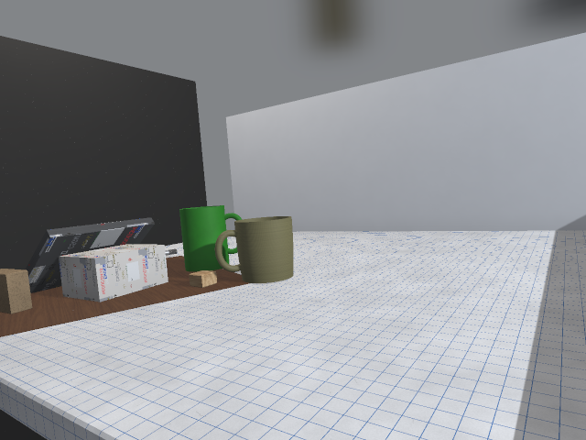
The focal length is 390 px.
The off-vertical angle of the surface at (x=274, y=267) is 5 degrees.
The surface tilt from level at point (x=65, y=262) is 90 degrees.
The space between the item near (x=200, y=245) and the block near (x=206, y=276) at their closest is 8.9 cm.
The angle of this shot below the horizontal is 4 degrees.
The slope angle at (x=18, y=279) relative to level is 90 degrees.
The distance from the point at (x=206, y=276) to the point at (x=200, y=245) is 12.8 cm.
